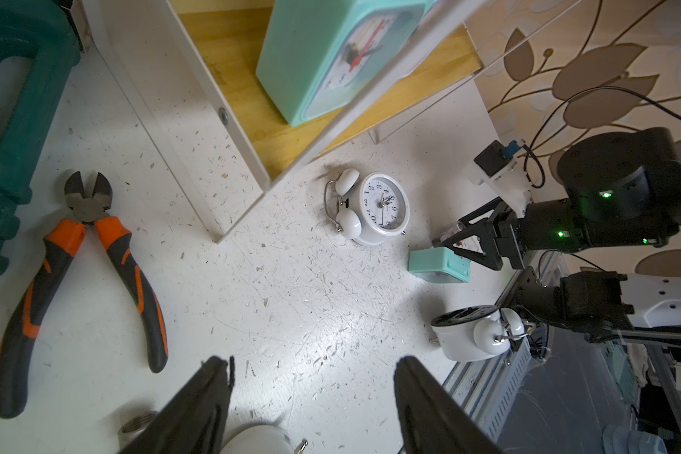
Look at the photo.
**Question:** how much do i slide the jaws over and up or down so they're lined up on the mint clock
Give it in mm.
**Answer:** right by 7 and up by 102

**Question:** Which way to the pliers from the tool tip, left or right?
**Answer:** left

**Question:** How far is it, along the gripper's heading, from the fingertips to the mint clock (mm)?
**Answer:** 45

**Question:** how far till the fingertips are even with the pliers
Give it in mm.
**Answer:** 95

